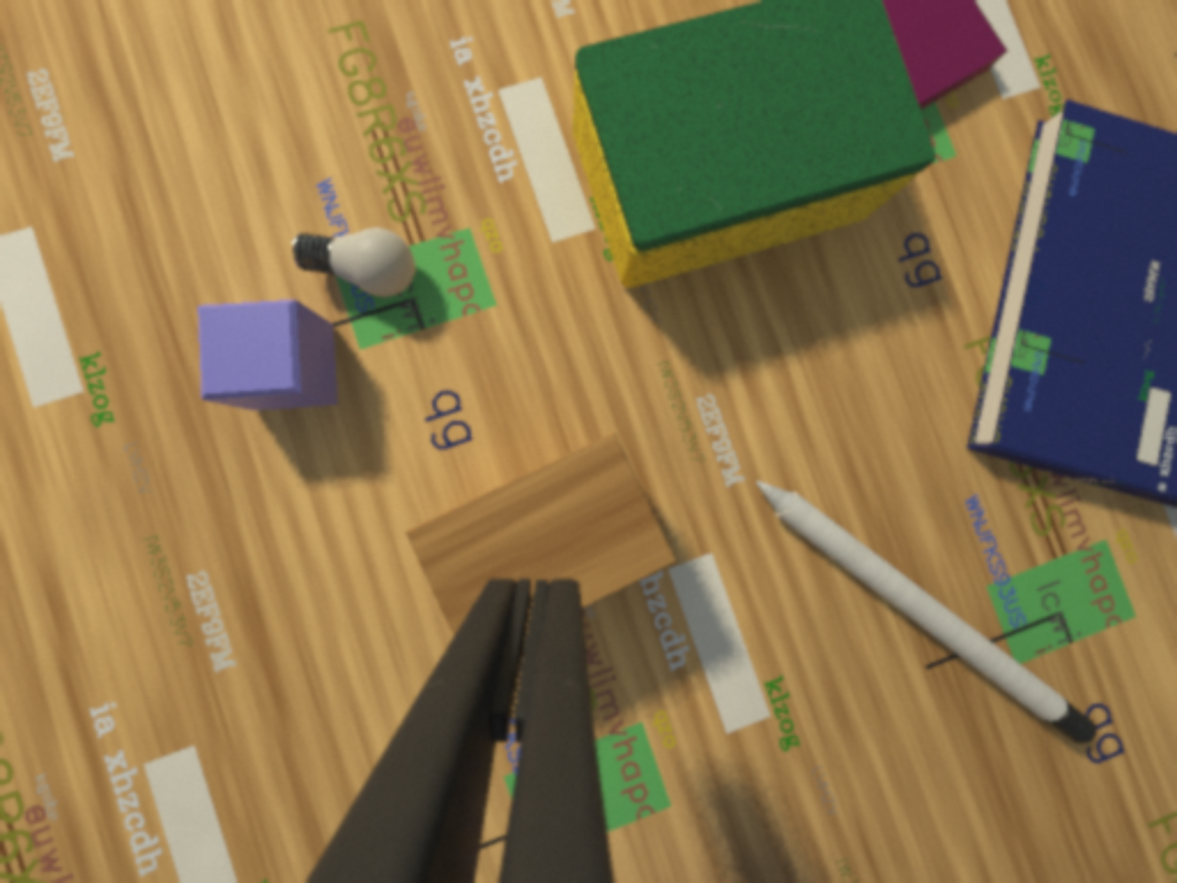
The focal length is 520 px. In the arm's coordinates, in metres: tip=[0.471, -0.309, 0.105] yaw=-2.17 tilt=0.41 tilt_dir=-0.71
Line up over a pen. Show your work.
Pen: pixel (929, 615)
Spot straight below the gripper: (540, 559)
Error right in the image ≈ 0.127 m
Error up in the image ≈ -0.022 m
Image right, in the arm's axes = (cos(yaw), sin(yaw)) = (cos(-2.17), sin(-2.17)) = (-0.564, -0.826)
Image up, in the arm's axes = (-sin(yaw), cos(yaw)) = (0.826, -0.564)
Move = error right * image right + error up * image up = 0.127 * (-0.564, -0.826) + (-0.022) * (0.826, -0.564) = (-0.090, -0.092) m
New position = tip + move = (0.471, -0.309) + (-0.090, -0.092) = (0.381, -0.401) m
Length of the move = sqrt((-0.090)^2 + (-0.092)^2) = 0.129 m
Lined up before moving (within 0.02 m)? 0.129 >= 0.02, so no
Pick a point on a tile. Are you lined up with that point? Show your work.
Tile: pixel (943, 44)
Spot straight below the gripper: (540, 559)
Error right in the image ≈ 0.137 m
Error up in the image ≈ 0.176 m
Image right, in the arm's axes = (cos(yaw), sin(yaw)) = (cos(-2.17), sin(-2.17)) = (-0.564, -0.826)
Image up, in the arm's axes = (-sin(yaw), cos(yaw)) = (0.826, -0.564)
Move = error right * image right + error up * image up = 0.137 * (-0.564, -0.826) + 0.176 * (0.826, -0.564) = (0.068, -0.212) m
New position = tip + move = (0.471, -0.309) + (0.068, -0.212) = (0.539, -0.521) m
Length of the move = sqrt(0.068^2 + (-0.212)^2) = 0.223 m
Lined up (within 0.02 m)? 0.223 >= 0.02, so no
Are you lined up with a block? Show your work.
Block: pixel (545, 532)
Spot straight below the gripper: (540, 559)
Error right in the image ≈ 0.001 m
Error up in the image ≈ 0.007 m
Image right, in the arm's axes = (cos(yaw), sin(yaw)) = (cos(-2.17), sin(-2.17)) = (-0.564, -0.826)
Image up, in the arm's axes = (-sin(yaw), cos(yaw)) = (0.826, -0.564)
Move = error right * image right + error up * image up = 0.001 * (-0.564, -0.826) + 0.007 * (0.826, -0.564) = (0.005, -0.005) m
New position = tip + move = (0.471, -0.309) + (0.005, -0.005) = (0.476, -0.314) m
Length of the move = sqrt(0.005^2 + (-0.005)^2) = 0.007 m
Lined up (within 0.02 m)? 0.007 < 0.02, so yes
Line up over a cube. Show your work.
Cube: pixel (265, 355)
Spot straight below the gripper: (540, 559)
Error right in the image ≈ -0.080 m
Error up in the image ≈ 0.055 m
Image right, in the arm's axes = (cos(yaw), sin(yaw)) = (cos(-2.17), sin(-2.17)) = (-0.564, -0.826)
Image up, in the arm's axes = (-sin(yaw), cos(yaw)) = (0.826, -0.564)
Move = error right * image right + error up * image up = -0.080 * (-0.564, -0.826) + 0.055 * (0.826, -0.564) = (0.091, 0.035) m
New position = tip + move = (0.471, -0.309) + (0.091, 0.035) = (0.562, -0.274) m
Length of the move = sqrt(0.091^2 + 0.035^2) = 0.097 m
Lined up before moving (within 0.02 m)? 0.097 >= 0.02, so no
